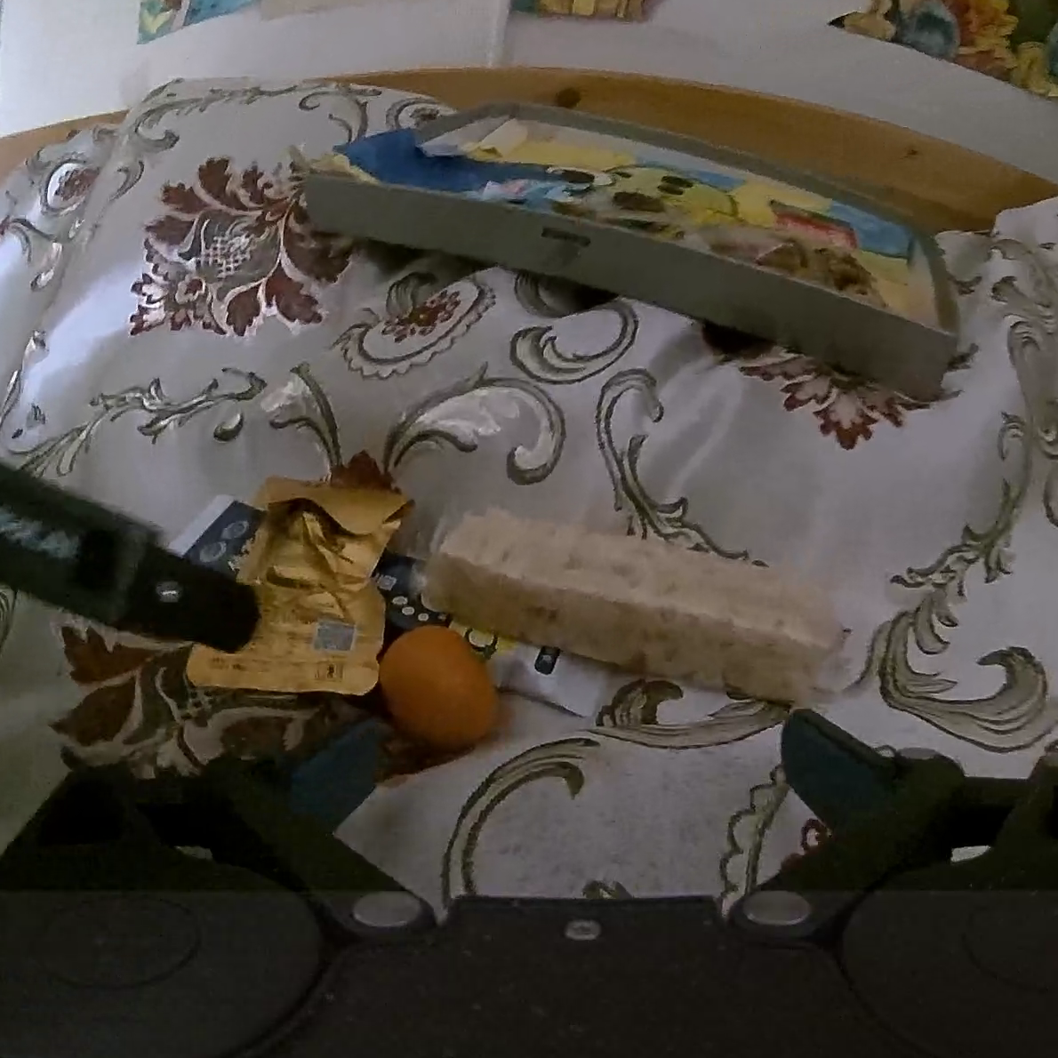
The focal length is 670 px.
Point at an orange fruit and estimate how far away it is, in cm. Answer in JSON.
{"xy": [435, 685], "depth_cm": 18.2}
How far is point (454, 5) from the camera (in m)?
0.47
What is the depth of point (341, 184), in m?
0.30
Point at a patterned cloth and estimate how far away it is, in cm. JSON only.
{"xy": [1053, 552], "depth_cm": 23.9}
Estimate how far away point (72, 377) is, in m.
0.26
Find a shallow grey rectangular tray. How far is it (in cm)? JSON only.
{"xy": [899, 352], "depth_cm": 26.0}
